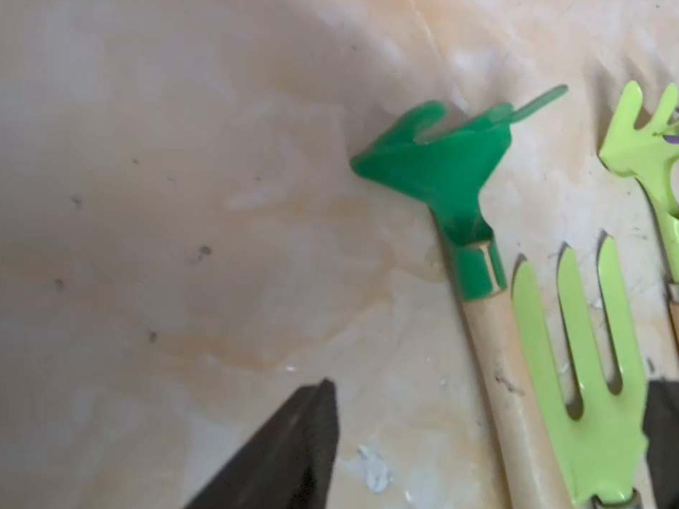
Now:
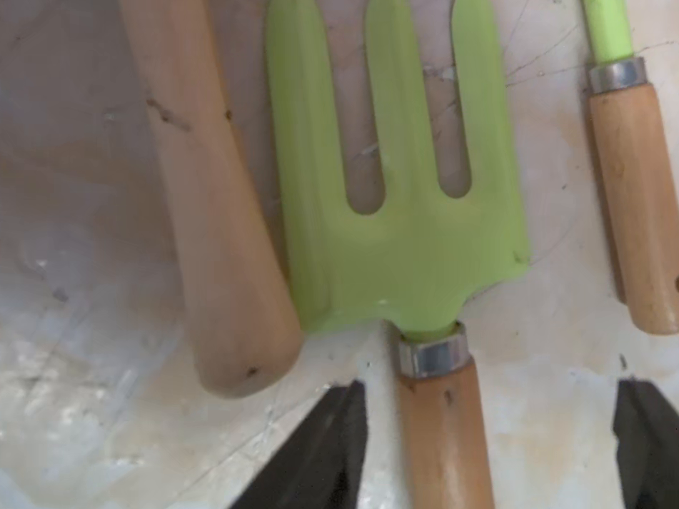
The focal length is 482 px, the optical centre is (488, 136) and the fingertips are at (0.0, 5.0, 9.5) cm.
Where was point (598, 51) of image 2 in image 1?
[676, 274]
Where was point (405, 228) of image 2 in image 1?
[595, 423]
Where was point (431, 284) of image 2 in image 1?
[613, 463]
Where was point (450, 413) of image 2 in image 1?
out of view
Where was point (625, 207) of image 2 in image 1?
out of view
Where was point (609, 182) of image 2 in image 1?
out of view
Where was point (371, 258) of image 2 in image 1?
[582, 451]
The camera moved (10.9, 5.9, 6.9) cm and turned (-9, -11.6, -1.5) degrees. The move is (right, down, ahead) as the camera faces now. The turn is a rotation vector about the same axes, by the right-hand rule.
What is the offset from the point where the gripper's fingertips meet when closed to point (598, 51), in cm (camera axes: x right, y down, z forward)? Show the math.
Same point in image 1: (676, 274)
Lens distortion: small
Without the rotation = (676, 274) rotated by (9, 11.6, 1.5) degrees = (788, 211)
Shift in x = 788 − 598 = 190 px
Pixels from centre = 788 − 488 = 300 px
Depth = (focal length × move right − pixels from centre × move ahead) ÷ shift = (482 × 10.9 − 300 × 6.9) ÷ 190 = (5253.8 − 2070) ÷ 190 = 3183.8 ÷ 190 = 16.8 cm
Right of the camera = (x − centre x) × depth ÷ focal length = (598 − 488) × 16.8 ÷ 482 = 3.8 cm
Down from the camera = (y − centre y) × depth ÷ focal length = (51 − 136) × 16.8 ÷ 482 = -3.0 cm
Offset = (right, down, depth) − fingertips = (3.8, -3.0, 16.8) − (0.0, 5.0, 9.5) = (3.8, -8.0, 7.3) cm
Between the fingers? no
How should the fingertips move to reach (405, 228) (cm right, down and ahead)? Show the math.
Same point in image 1: (595, 423)
Lens distortion: small
Without the rotation = (595, 423) rotated by (9, 11.6, 1.5) degrees = (684, 347)
Shift in x = 684 − 405 = 279 px
Pixels from centre = 684 − 488 = 196 px
Depth = (focal length × move right − pixels from centre × move ahead) ÷ shift = (482 × 10.9 − 196 × 6.9) ÷ 279 = (5253.8 − 1352.4) ÷ 279 = 3901.4 ÷ 279 = 14.0 cm
Right of the camera ≈ -2.4 cm
Down from the camera ≈ 2.5 cm
Offset = (right, down, depth) − fingertips = (-2.4, 2.5, 14.0) − (0.0, 5.0, 9.5) = (-2.4, -2.5, 4.5) cm
Between the fingers? no
